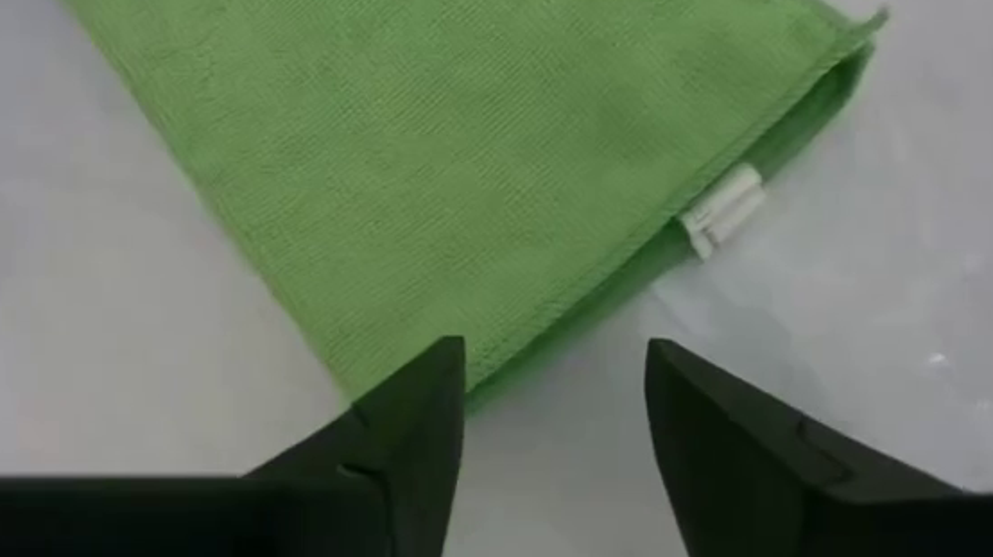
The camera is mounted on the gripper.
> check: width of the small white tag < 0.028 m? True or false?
true
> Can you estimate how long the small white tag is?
about 0.023 m
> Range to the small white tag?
about 0.142 m
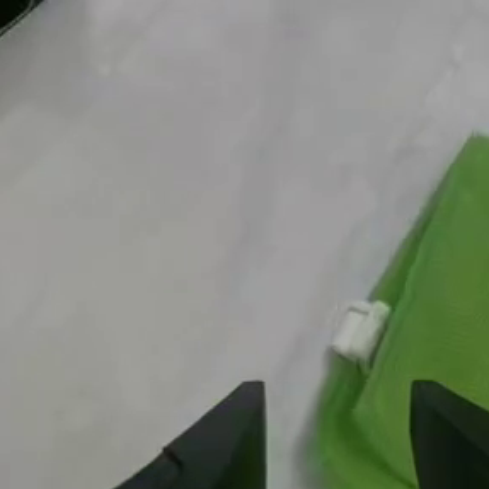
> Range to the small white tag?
about 0.189 m
